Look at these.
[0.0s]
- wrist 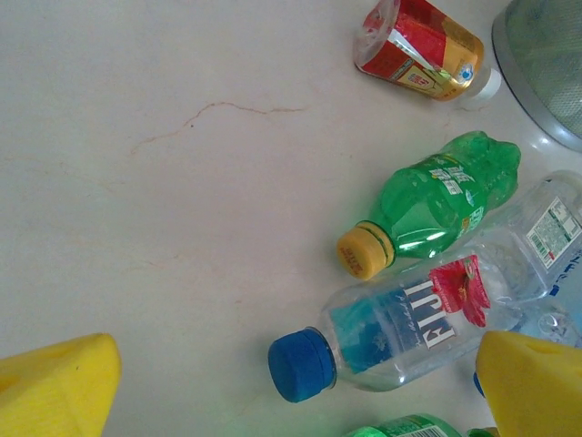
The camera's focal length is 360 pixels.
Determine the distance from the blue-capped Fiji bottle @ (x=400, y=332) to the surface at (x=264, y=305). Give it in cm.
around 7.6 cm
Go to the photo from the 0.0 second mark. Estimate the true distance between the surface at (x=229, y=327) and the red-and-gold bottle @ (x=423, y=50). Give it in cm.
around 24.5 cm
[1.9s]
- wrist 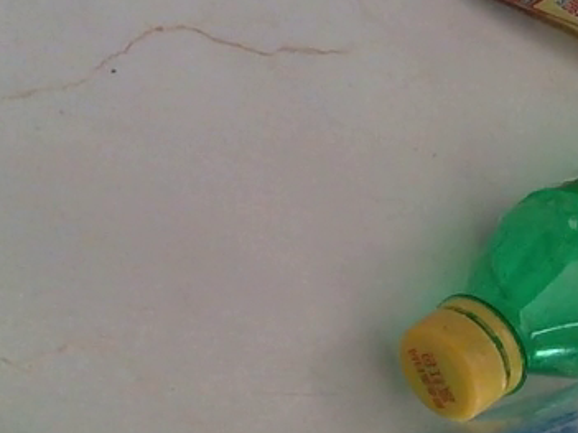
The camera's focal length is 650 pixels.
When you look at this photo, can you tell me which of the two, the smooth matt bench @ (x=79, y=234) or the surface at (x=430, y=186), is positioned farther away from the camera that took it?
the surface at (x=430, y=186)
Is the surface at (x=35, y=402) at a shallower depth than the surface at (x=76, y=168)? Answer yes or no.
yes
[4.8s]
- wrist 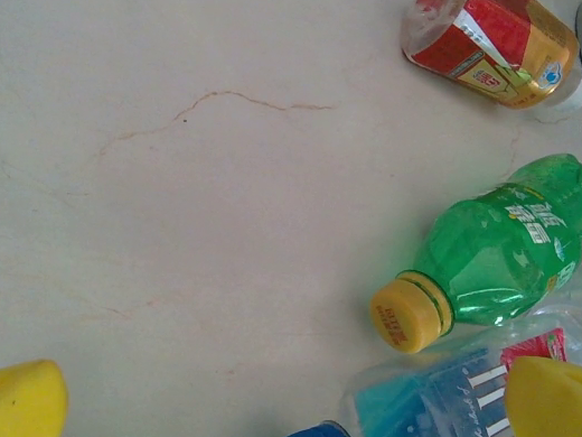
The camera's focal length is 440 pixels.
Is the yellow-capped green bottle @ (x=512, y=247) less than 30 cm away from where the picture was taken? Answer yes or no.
yes
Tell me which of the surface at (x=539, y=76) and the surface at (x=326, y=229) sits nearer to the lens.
the surface at (x=326, y=229)
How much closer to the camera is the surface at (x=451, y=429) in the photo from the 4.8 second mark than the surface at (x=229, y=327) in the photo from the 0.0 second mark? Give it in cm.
4.2 cm
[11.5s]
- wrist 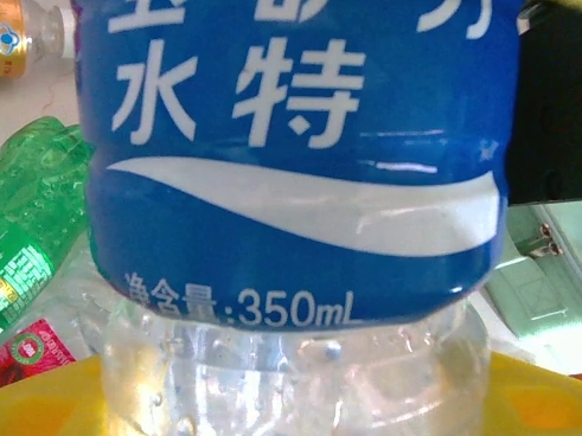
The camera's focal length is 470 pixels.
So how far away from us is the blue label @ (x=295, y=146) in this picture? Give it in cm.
around 5.2 cm
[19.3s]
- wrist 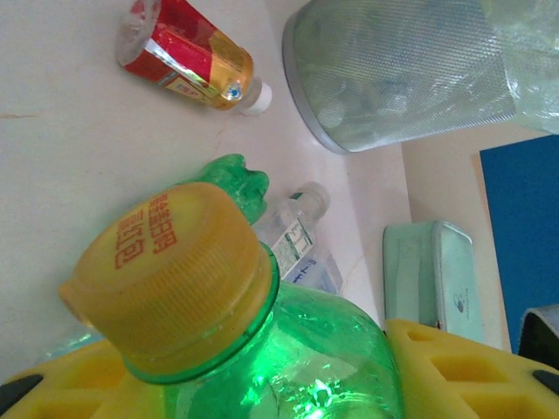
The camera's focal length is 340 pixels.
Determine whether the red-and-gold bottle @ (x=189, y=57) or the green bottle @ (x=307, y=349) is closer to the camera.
the green bottle
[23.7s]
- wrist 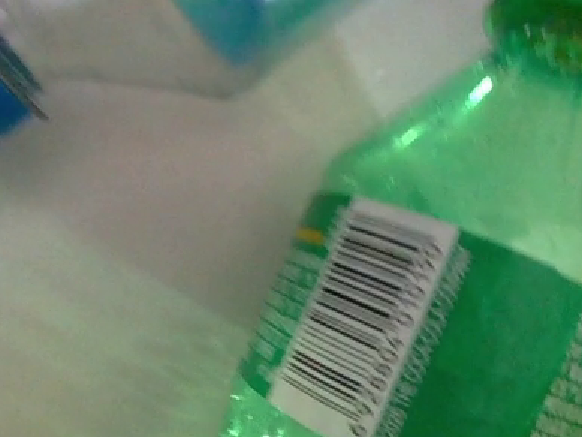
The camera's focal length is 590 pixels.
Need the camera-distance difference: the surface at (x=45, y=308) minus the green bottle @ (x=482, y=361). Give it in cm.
around 4.1 cm
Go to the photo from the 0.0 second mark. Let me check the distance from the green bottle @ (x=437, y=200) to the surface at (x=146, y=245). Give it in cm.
around 16.9 cm
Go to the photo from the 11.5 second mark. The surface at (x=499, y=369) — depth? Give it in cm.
around 7.8 cm
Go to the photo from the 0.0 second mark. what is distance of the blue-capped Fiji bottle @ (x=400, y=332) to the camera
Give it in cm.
around 17.6 cm
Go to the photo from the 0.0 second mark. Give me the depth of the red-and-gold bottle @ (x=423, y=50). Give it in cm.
around 27.3 cm
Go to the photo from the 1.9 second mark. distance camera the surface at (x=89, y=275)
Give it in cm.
around 17.2 cm
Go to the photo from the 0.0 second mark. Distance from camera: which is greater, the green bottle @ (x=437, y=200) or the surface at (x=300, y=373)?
the green bottle @ (x=437, y=200)
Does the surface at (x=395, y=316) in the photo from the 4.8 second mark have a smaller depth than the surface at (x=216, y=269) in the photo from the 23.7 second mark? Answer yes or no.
no
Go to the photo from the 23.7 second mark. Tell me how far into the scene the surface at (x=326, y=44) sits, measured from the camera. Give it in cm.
around 12.4 cm
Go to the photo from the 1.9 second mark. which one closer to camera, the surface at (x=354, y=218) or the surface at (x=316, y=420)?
the surface at (x=316, y=420)
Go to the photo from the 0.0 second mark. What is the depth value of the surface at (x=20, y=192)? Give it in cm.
around 17.4 cm
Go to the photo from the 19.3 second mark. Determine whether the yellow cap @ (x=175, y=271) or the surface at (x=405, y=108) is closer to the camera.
the yellow cap @ (x=175, y=271)
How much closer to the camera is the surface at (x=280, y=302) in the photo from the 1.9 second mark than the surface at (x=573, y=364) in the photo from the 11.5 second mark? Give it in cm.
27.1 cm
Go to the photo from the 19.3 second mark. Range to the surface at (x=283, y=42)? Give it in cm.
around 42.8 cm
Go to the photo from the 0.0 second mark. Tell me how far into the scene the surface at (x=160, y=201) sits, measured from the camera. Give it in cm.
around 20.1 cm
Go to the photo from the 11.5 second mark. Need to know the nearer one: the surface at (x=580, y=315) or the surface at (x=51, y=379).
the surface at (x=51, y=379)
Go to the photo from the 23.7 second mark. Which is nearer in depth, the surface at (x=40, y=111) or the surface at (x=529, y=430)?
the surface at (x=529, y=430)
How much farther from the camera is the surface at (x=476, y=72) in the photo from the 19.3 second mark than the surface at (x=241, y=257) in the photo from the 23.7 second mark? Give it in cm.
19.3 cm
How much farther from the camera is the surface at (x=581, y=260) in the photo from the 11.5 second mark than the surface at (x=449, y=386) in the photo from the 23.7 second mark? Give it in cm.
30.7 cm
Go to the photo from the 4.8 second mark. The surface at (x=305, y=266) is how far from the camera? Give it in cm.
around 20.6 cm
